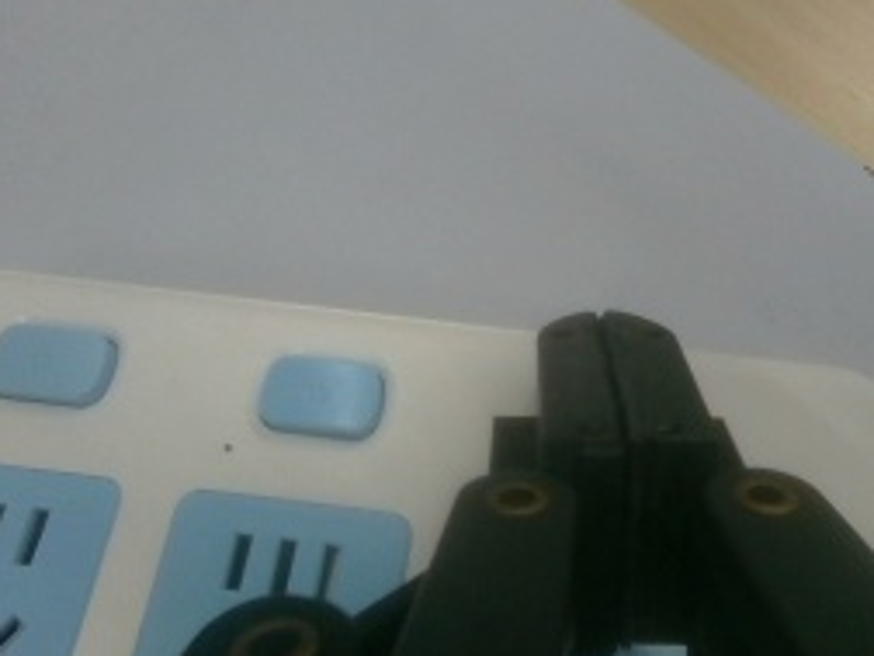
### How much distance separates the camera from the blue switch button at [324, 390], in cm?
Approx. 11.5 centimeters

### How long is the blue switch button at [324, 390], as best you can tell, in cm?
Approx. 1.8 centimeters

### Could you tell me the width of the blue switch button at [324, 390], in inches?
Approx. 0.5 inches

